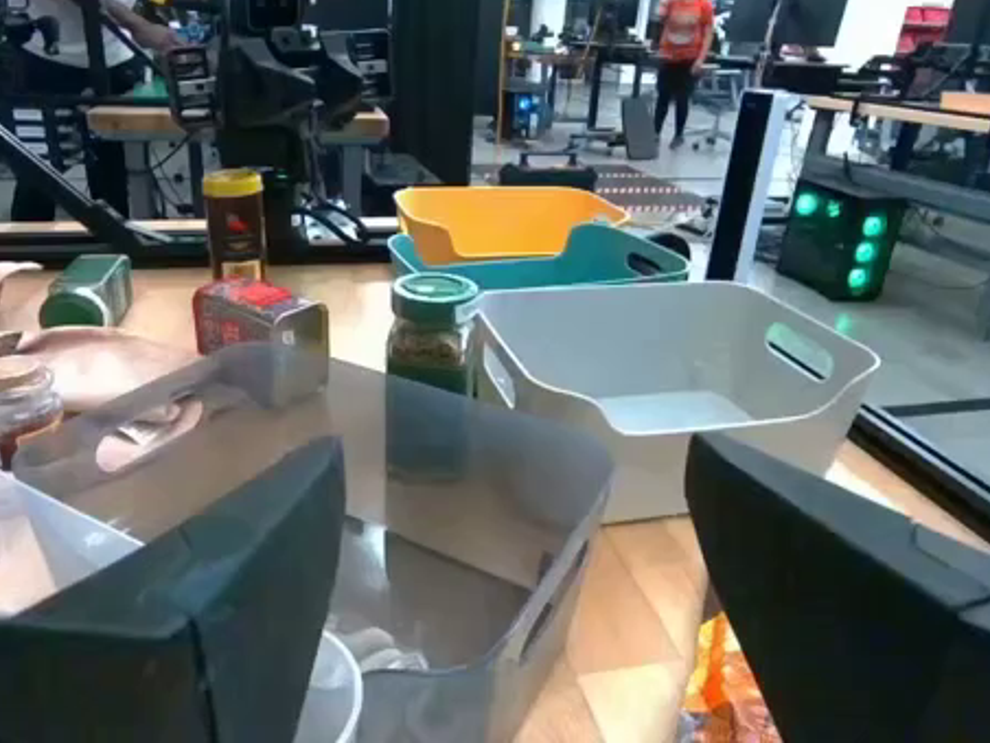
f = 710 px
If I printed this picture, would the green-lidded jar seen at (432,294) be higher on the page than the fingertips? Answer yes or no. Yes.
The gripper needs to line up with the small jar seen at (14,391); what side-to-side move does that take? About 9.3 in to the left.
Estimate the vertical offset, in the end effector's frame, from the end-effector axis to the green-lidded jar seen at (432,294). Move 1.7 in down.
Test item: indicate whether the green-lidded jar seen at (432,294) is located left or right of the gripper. My answer: left.
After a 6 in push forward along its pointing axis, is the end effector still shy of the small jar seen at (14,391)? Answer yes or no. Yes
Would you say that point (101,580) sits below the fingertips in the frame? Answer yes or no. Yes.
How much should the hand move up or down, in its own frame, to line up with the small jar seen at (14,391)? Move 3.7 in down.
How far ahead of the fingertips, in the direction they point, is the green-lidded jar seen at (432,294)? About 9.7 in, forward only.
